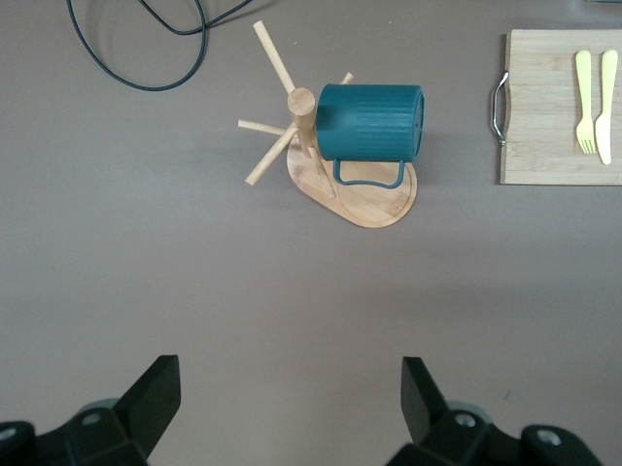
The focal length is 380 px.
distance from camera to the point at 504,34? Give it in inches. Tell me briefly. 23.6 inches, roughly.
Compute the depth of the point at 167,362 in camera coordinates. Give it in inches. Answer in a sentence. That's 5.6 inches.
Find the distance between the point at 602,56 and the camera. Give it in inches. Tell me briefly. About 22.9 inches from the camera.
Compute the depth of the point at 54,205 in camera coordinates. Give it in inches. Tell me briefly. Roughly 24.7 inches from the viewpoint.
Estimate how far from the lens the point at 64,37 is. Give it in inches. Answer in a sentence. It's 24.0 inches away.
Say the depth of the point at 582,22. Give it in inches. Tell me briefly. Roughly 23.4 inches.
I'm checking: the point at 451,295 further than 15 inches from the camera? Yes
